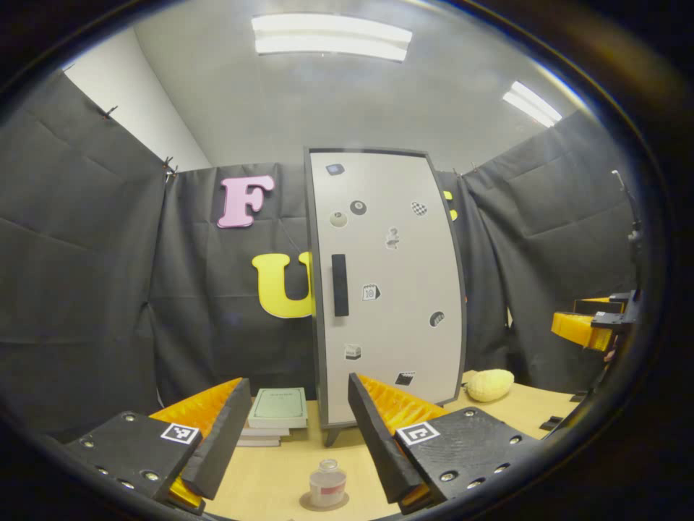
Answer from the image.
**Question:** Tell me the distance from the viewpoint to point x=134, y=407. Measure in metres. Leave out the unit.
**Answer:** 0.364

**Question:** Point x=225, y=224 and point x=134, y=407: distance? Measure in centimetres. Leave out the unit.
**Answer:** 88.5

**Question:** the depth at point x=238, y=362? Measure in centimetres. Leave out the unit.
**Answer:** 73.3

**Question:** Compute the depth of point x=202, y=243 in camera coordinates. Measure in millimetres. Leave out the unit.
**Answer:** 743

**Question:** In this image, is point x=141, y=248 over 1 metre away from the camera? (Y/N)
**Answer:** N.

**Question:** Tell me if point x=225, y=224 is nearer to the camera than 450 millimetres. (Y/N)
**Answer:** N.

